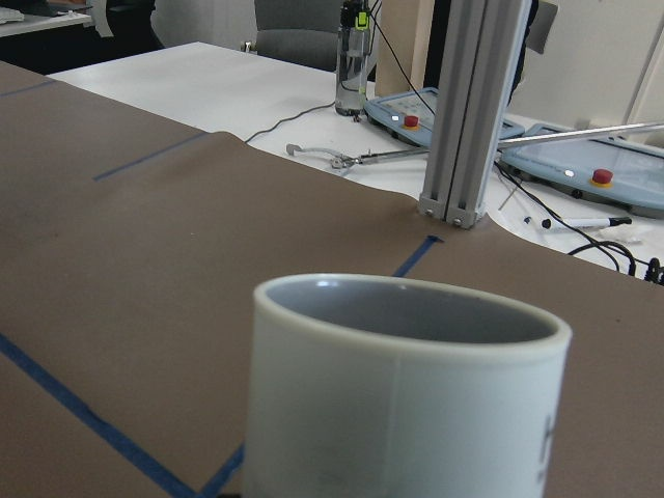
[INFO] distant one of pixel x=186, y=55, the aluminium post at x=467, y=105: pixel x=186, y=55
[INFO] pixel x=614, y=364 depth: 38 cm
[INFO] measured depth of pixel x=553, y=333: 17 cm
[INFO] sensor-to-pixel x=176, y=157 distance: 66 cm
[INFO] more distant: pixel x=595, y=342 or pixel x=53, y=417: pixel x=595, y=342
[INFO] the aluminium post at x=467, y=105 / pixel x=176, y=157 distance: 40 cm
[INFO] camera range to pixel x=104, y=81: 125 cm
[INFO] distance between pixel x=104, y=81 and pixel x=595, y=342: 128 cm
